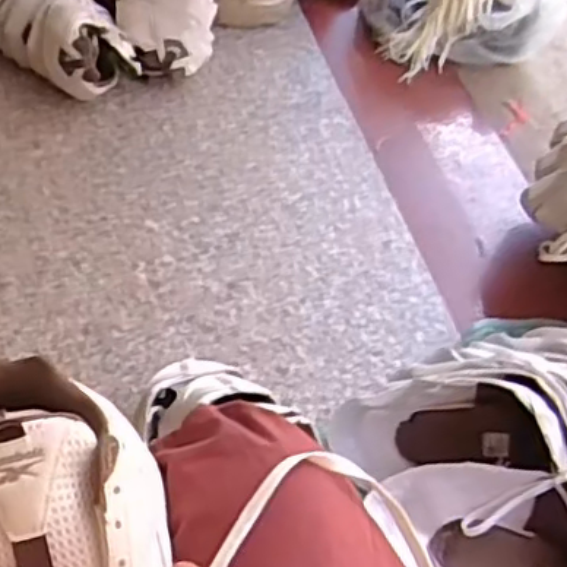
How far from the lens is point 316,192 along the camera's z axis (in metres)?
1.225

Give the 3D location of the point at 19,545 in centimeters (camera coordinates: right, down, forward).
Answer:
(-11.5, 11.4, 35.3)

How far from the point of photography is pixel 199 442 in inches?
17.60

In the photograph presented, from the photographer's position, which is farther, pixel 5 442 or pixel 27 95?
pixel 27 95

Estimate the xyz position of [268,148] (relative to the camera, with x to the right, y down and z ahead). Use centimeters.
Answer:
(-2.4, -20.3, 126.4)

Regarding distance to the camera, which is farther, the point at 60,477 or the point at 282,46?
the point at 282,46

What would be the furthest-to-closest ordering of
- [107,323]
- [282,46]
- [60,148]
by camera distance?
[282,46] → [60,148] → [107,323]

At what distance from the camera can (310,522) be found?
412 millimetres

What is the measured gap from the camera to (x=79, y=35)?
1.174m

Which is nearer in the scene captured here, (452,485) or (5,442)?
(5,442)

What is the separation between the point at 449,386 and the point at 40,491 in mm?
579

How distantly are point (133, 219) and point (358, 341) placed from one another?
13.67 inches

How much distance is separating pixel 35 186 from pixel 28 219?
0.213 ft

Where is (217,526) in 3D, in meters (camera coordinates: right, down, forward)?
(-0.033, 0.122, 0.414)

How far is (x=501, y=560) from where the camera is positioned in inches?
31.18

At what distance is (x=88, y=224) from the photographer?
1114mm

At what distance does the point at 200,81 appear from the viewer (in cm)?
135.2

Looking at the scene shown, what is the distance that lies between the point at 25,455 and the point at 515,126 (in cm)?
122.3

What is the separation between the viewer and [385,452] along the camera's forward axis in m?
0.914

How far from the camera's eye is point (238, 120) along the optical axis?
130.0 cm

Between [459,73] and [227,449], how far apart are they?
1238 mm

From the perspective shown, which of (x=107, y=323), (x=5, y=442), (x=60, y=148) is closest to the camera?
(x=5, y=442)

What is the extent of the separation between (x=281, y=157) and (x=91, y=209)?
0.988 ft
